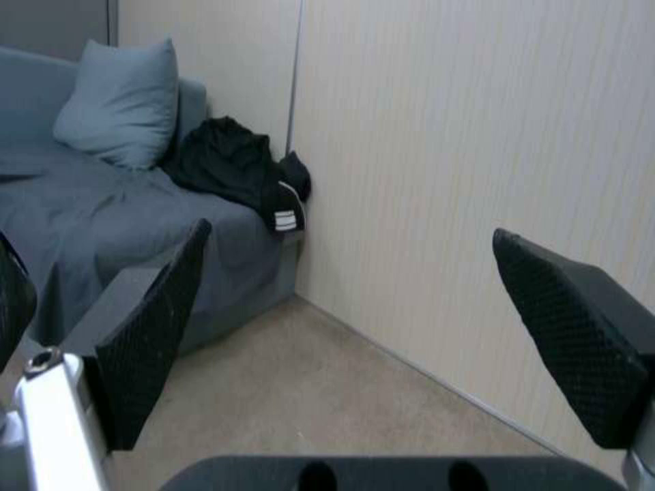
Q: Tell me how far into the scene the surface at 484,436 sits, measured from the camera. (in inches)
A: 31
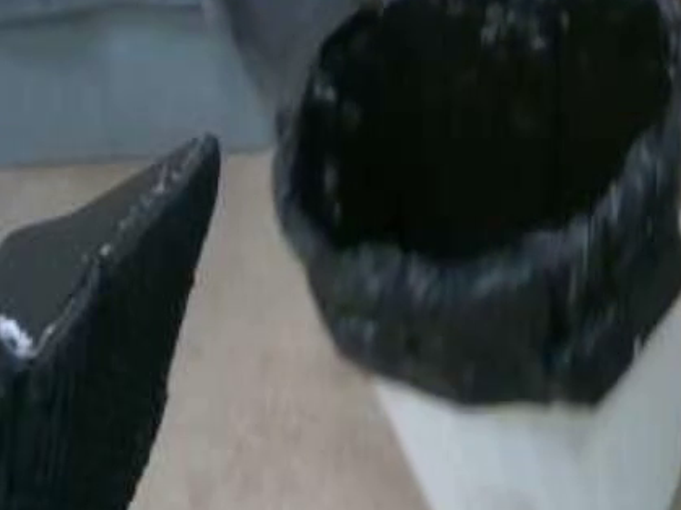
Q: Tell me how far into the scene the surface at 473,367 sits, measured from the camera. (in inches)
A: 15
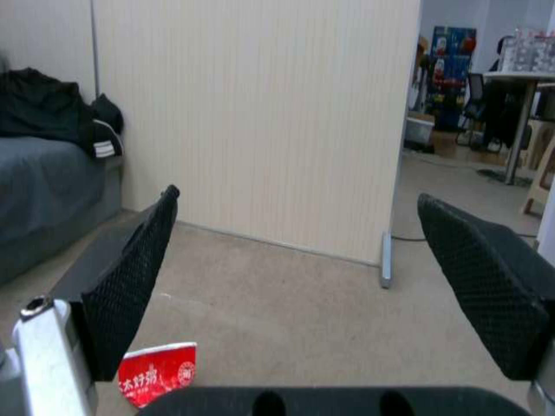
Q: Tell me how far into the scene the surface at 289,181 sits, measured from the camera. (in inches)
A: 44
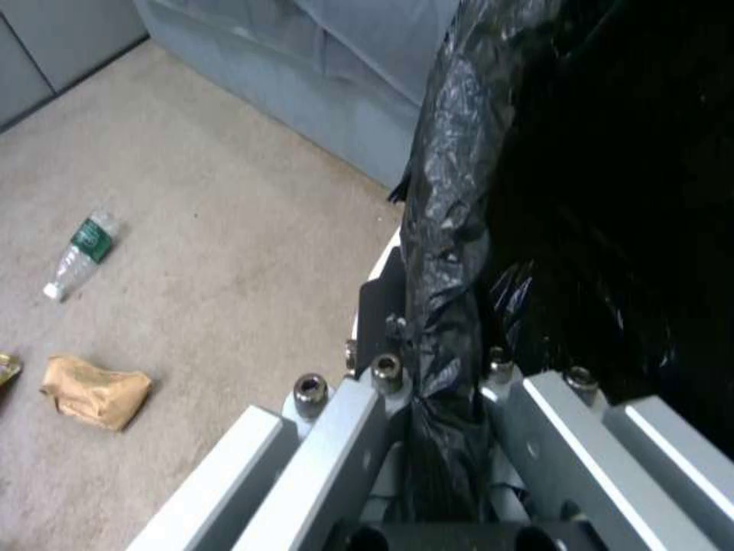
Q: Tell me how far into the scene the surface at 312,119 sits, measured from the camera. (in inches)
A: 32
